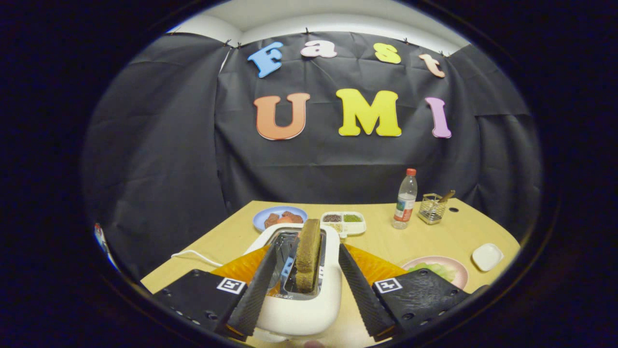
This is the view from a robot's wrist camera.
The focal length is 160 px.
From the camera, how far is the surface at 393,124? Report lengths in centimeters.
~73.8 cm.
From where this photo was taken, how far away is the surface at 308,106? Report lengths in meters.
~0.757 m.
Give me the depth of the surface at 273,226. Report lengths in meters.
~0.248 m.
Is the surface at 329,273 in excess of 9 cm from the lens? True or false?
True.
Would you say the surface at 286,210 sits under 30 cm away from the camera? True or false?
False.
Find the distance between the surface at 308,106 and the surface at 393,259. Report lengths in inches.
~33.5 in.
